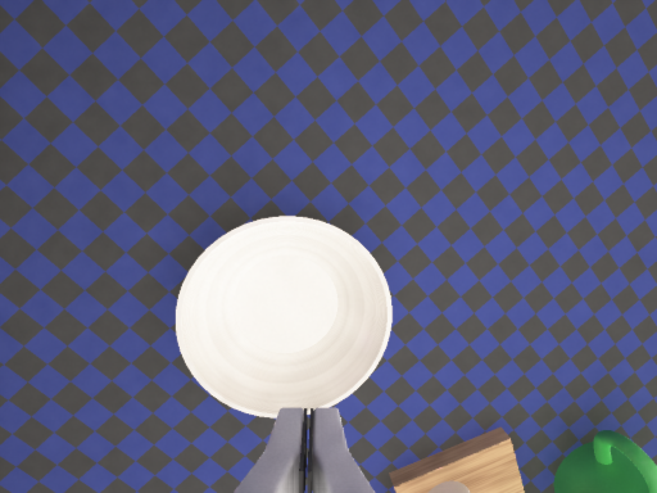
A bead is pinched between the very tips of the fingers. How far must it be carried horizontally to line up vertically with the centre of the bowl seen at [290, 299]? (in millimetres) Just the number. 8
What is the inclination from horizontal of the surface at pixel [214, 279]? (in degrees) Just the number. 42
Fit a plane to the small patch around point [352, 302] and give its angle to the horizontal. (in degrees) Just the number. 37
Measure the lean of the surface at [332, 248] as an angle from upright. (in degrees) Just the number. 46
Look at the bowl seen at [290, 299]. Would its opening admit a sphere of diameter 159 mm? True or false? False.
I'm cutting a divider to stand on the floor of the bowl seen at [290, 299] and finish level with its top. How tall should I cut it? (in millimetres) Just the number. 26
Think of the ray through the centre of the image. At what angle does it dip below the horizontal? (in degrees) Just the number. 76
